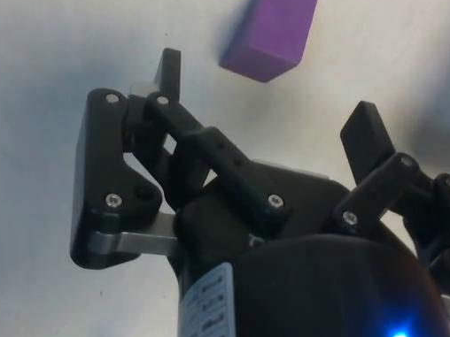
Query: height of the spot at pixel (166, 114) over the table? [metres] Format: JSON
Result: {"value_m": 0.122}
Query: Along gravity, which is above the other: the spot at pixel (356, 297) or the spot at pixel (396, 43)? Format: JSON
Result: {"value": "spot at pixel (356, 297)"}
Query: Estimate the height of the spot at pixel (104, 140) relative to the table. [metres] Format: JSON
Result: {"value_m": 0.137}
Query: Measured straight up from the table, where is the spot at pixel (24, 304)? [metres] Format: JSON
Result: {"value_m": 0.000}
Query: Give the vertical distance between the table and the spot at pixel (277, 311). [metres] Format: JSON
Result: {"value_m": 0.202}
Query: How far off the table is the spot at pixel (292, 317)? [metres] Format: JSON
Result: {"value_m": 0.204}
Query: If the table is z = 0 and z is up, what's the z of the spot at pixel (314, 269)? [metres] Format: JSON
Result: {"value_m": 0.193}
